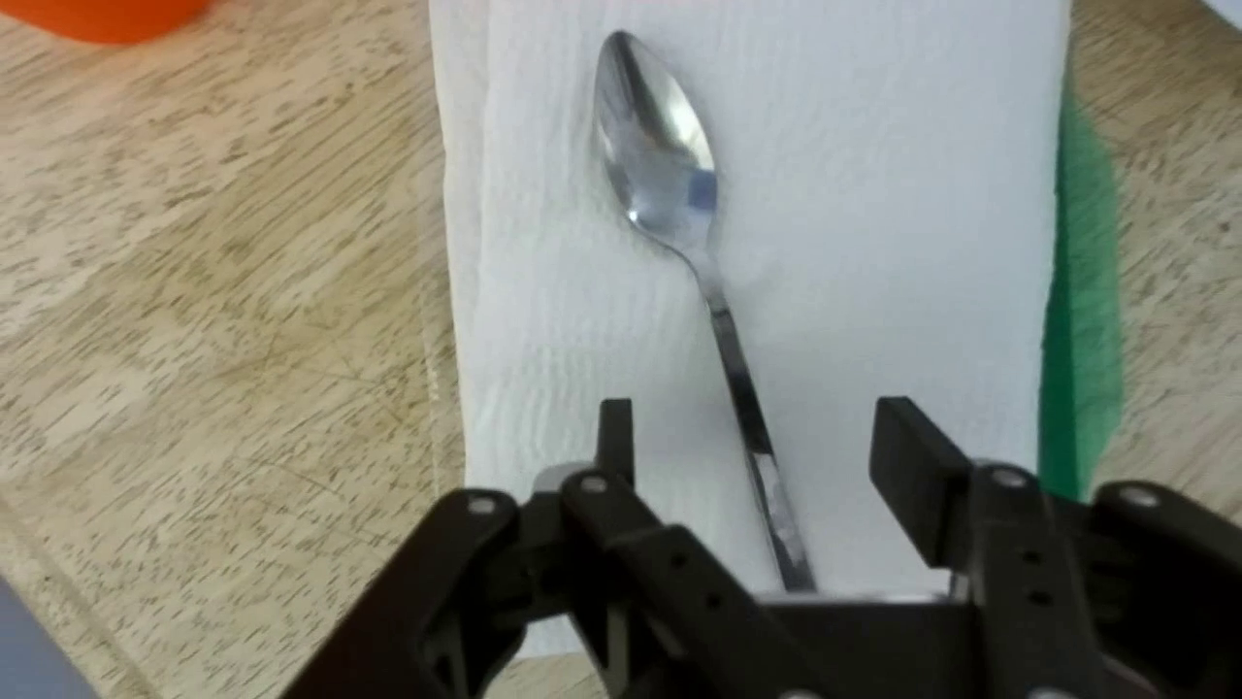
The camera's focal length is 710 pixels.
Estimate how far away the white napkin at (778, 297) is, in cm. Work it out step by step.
Actual size ≈ 15.2 cm
Endpoints: (453, 297), (1046, 297)
Size in the image = 1046 - 453 = 593 px
Distance = focal length * actual size / size in the image = 710 * 15.2 / 593 = 18.2 cm
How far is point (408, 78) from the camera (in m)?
0.181
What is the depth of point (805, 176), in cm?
17.9
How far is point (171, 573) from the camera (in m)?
0.181
